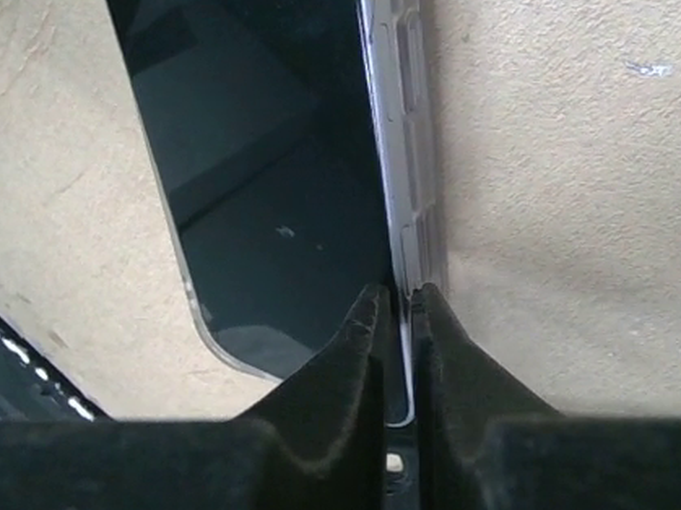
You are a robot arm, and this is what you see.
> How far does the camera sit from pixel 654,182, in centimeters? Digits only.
12.7
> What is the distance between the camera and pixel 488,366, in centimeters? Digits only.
9.7
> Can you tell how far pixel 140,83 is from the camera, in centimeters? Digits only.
17.4
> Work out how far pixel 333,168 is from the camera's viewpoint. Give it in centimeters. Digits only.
15.3
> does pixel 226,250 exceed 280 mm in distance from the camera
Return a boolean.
False
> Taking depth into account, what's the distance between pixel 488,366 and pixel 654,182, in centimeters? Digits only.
5.7
